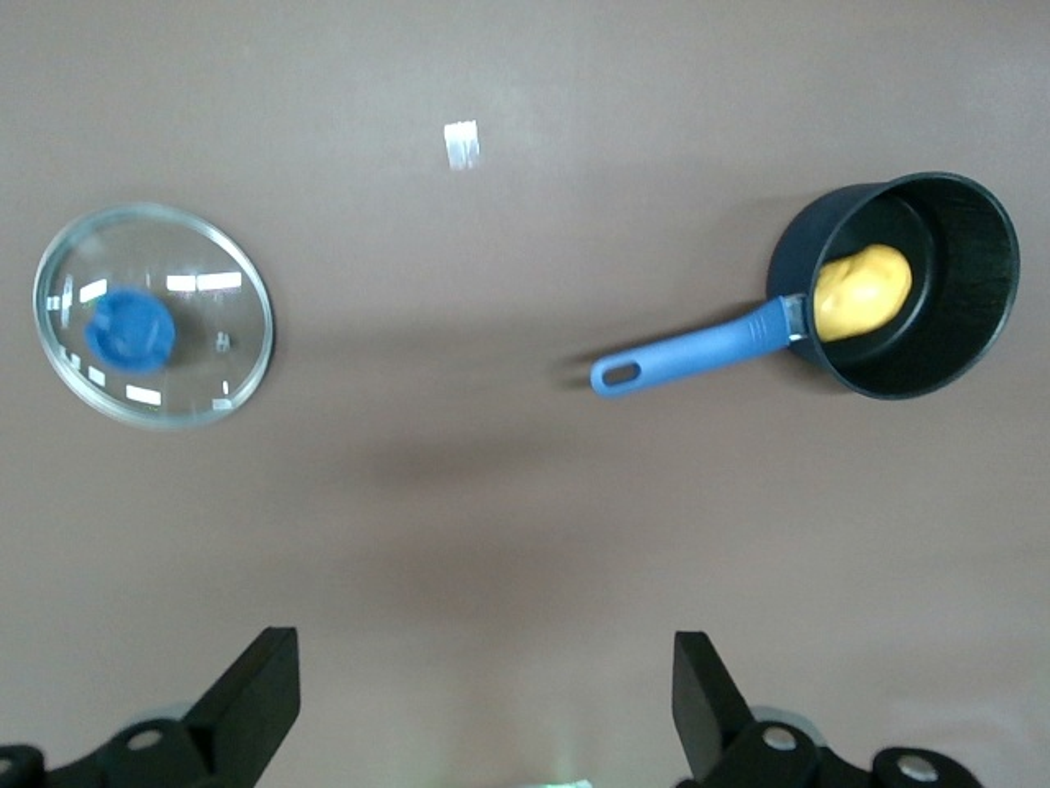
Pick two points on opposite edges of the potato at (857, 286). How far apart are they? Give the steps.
Real size ~ 6.5 cm
Edge pixels: (845, 257), (875, 328)
Size in the image = sqrt((875 - 845)**2 + (328 - 257)**2) = 77 px
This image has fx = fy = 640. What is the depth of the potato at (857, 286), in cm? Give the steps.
Distance from the camera = focal length * real size / size in the image = 640 * 6.5 / 77 = 54.0 cm
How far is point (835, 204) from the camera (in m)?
0.490
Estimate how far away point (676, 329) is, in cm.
54.6
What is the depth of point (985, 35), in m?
0.508
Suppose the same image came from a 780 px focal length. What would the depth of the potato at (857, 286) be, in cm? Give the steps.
Distance from the camera = focal length * real size / size in the image = 780 * 6.5 / 77 = 65.8 cm
